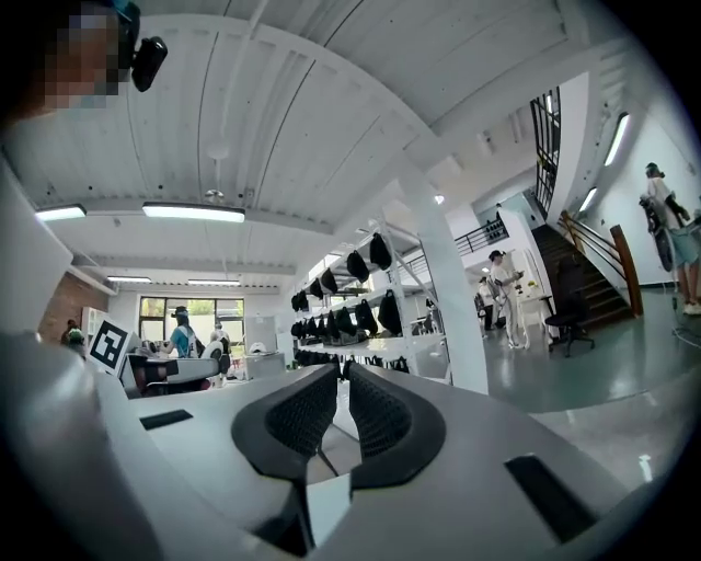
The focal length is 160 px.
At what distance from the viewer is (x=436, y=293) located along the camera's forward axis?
1239 millimetres

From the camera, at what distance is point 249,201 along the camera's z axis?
1788mm

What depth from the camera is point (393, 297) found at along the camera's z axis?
0.995 m

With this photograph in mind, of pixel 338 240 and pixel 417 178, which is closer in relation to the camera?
pixel 417 178

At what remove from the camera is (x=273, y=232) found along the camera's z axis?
100.81 inches

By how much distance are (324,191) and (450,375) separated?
2.333m

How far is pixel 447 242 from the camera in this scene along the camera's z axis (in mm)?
1210

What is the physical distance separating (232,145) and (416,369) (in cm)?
229.0

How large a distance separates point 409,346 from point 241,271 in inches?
144.53

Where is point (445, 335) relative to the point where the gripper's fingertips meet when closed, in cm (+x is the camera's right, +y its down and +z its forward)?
(77.0, 36.4, 106.0)

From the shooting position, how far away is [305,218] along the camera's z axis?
2.365 meters

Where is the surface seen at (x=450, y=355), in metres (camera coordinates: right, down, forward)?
(0.783, 0.556, 1.094)

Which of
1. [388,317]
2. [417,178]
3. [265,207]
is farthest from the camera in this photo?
[265,207]

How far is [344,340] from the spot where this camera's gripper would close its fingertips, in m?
1.740

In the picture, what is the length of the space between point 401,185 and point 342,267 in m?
1.054

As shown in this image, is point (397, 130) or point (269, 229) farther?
point (269, 229)

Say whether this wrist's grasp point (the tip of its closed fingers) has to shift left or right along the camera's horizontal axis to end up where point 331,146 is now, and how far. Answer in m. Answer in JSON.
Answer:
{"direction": "left", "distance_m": 0.156}

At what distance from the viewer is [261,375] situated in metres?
1.445

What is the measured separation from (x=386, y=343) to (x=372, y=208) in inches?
62.74

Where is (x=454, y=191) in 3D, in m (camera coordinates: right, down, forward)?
(4.219, -3.653, 5.481)

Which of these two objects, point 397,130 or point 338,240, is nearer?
point 397,130

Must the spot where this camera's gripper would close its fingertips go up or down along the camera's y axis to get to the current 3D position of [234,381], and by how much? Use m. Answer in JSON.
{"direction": "down", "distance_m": 0.989}

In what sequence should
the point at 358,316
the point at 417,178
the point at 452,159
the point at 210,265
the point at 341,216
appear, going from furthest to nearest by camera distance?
the point at 452,159 > the point at 210,265 > the point at 341,216 > the point at 417,178 > the point at 358,316

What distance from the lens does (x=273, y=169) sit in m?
1.469

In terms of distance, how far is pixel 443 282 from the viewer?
1.210m

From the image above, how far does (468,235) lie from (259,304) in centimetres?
783.8

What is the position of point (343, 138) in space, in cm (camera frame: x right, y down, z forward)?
(-4.4, -136.7, 128.5)
